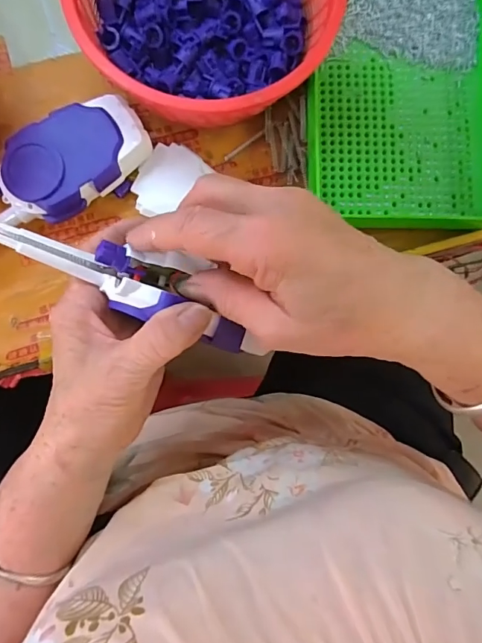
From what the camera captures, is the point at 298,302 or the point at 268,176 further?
the point at 268,176

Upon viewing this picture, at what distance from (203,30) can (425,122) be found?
18.8 cm

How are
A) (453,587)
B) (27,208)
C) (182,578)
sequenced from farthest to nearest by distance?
(27,208), (182,578), (453,587)

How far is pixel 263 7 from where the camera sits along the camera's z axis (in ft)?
1.042

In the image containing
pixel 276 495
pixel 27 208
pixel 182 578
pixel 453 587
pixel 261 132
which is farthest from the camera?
pixel 261 132

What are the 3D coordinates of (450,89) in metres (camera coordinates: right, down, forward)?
(0.170, -0.189, 0.362)

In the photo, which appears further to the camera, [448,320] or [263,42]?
[263,42]

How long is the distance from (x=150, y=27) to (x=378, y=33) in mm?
180

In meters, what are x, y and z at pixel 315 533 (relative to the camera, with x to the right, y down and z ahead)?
(0.035, 0.100, 0.216)

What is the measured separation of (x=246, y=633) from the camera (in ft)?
0.614

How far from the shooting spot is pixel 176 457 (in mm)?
340

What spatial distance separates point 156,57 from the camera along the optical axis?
0.321 meters

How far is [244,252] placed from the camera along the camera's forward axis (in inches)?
7.59

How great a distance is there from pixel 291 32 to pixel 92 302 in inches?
9.43

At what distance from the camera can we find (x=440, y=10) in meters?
0.352

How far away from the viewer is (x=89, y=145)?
0.306 metres

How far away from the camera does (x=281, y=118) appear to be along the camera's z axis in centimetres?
35.6

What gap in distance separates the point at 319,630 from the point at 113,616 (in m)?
0.089

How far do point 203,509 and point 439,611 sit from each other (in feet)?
0.474

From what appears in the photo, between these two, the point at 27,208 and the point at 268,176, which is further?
the point at 268,176

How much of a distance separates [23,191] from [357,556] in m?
0.302

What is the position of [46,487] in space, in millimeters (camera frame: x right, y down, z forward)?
(-106, 90, 244)

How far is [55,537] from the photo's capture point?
0.253m
